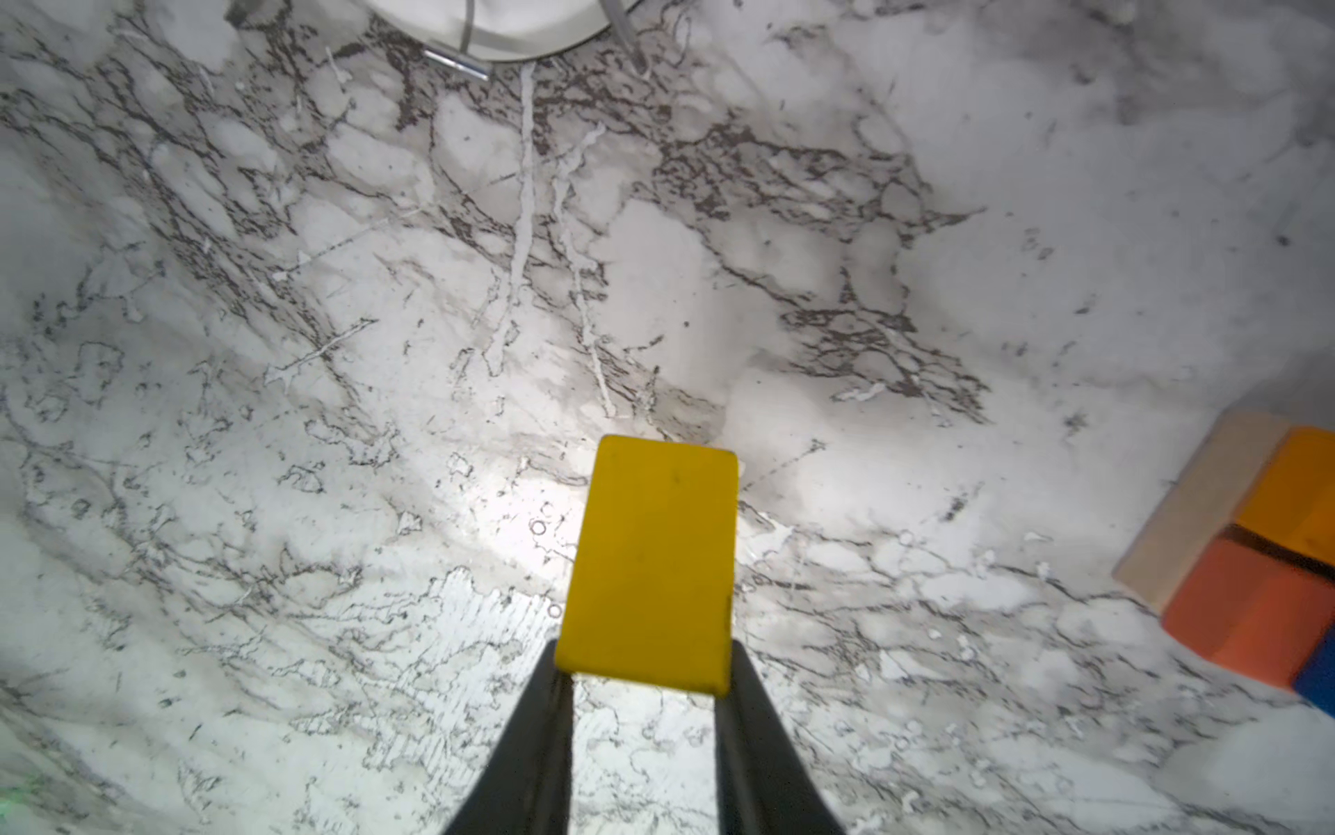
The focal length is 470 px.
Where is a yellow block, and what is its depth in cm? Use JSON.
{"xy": [646, 627], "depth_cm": 8.6}
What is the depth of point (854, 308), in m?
0.139
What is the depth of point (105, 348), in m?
0.157
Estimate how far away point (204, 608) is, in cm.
17.7
